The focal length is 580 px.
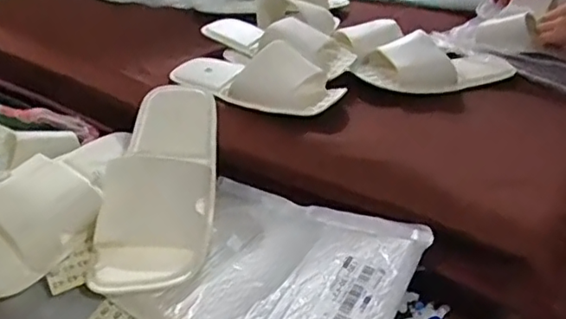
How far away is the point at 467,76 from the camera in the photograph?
2.615ft

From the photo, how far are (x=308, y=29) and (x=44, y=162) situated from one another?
38.9cm

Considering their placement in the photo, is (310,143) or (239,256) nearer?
(239,256)

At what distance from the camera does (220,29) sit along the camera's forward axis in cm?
83.7

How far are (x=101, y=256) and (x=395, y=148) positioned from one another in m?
0.34

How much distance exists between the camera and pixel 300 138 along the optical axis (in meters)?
0.67

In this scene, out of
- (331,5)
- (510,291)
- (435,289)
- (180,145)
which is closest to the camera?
(510,291)

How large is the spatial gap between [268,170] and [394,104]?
0.19 m

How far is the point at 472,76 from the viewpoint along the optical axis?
793 millimetres

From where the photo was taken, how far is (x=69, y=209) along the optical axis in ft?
1.87

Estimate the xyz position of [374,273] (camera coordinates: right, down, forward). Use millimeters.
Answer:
(84, 105, 537)

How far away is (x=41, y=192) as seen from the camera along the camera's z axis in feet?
1.87

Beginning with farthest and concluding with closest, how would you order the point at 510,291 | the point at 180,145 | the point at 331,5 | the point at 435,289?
the point at 331,5 → the point at 180,145 → the point at 435,289 → the point at 510,291

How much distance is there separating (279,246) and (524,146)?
32.8 cm

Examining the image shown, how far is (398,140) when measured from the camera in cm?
67.1

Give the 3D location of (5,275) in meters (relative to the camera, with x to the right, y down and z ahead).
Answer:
(-0.259, 0.108, 0.544)

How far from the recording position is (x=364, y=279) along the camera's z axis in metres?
0.54

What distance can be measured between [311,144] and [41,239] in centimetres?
30.0

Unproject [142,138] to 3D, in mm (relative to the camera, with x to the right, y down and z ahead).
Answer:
(-161, -24, 665)

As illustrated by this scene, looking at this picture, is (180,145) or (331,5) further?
(331,5)

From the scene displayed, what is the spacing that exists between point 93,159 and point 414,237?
0.38 m

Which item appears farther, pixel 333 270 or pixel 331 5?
pixel 331 5

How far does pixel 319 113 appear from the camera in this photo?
26.95 inches
